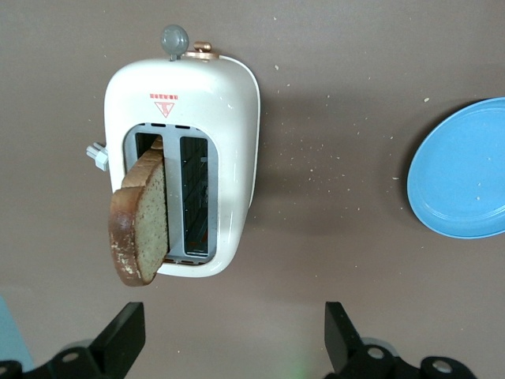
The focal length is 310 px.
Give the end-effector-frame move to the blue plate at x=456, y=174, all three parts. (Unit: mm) 288 to the right / 66 up / 262 forward
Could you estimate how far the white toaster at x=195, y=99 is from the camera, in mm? 252
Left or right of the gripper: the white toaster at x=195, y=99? left
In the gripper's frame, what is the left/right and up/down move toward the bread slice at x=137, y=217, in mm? 79 to the left / 37 up
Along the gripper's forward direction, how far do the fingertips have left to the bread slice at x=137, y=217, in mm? 72
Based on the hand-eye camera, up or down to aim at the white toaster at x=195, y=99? up
